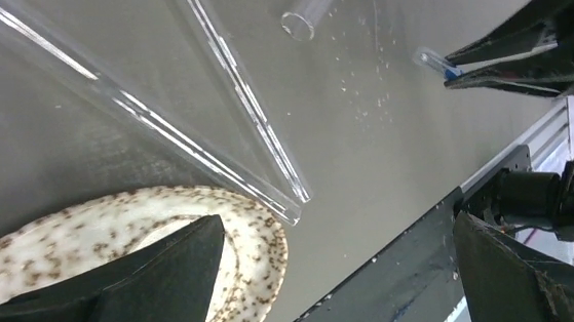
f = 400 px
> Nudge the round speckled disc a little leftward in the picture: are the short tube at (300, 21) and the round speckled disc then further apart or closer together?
further apart
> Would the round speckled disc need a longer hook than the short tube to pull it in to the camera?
no
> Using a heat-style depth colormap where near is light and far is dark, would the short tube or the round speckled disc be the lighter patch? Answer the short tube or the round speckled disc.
the round speckled disc
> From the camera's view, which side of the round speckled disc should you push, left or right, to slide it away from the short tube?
right
